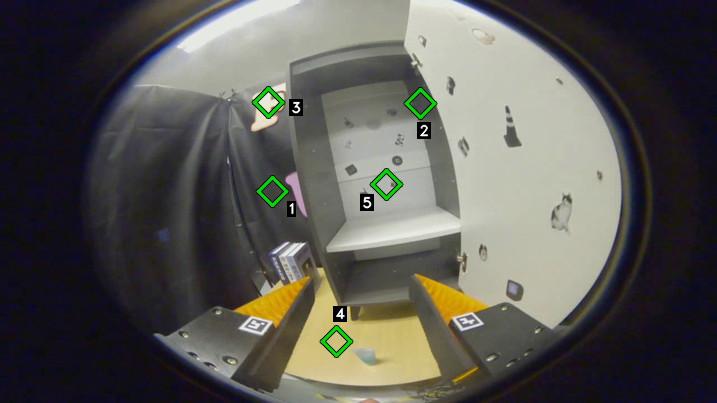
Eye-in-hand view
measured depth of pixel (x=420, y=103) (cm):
50.2
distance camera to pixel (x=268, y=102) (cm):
74.7
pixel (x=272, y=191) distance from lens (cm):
85.4
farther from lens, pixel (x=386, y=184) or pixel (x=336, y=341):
pixel (x=386, y=184)
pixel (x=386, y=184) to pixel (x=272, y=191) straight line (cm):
58.2
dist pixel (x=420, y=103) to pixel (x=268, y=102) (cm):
80.8
